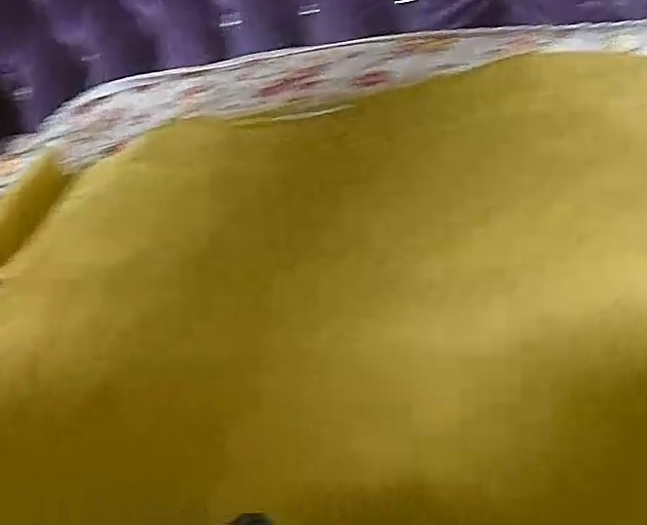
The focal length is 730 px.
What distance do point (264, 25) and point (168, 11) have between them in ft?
0.40

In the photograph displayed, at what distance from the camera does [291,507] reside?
228mm

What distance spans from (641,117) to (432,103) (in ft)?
0.45

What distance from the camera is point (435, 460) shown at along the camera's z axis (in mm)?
227

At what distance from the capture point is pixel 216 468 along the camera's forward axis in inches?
9.91

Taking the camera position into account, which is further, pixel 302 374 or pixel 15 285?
pixel 15 285

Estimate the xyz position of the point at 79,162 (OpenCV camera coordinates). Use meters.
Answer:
(-0.212, -0.088, 0.597)

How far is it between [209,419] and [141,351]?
0.07 m

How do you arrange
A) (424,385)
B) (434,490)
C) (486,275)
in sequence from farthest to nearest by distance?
1. (486,275)
2. (424,385)
3. (434,490)

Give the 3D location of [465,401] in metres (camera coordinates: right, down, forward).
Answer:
(0.048, 0.048, 0.244)

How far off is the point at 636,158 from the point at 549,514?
20.0 cm

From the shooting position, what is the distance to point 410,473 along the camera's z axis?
0.23 metres

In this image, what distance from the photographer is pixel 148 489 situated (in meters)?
0.25

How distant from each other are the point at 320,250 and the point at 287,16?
0.39 meters

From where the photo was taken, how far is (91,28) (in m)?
0.76

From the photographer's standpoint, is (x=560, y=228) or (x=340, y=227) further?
(x=340, y=227)

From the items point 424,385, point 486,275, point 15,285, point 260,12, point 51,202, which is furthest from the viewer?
point 260,12

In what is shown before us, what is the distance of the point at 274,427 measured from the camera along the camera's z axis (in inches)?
10.21

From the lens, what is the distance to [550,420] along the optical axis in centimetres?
22.6

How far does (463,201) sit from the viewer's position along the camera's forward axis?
13.58 inches

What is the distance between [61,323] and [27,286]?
0.06 metres

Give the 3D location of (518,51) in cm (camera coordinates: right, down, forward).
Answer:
(13.3, -15.5, 49.5)
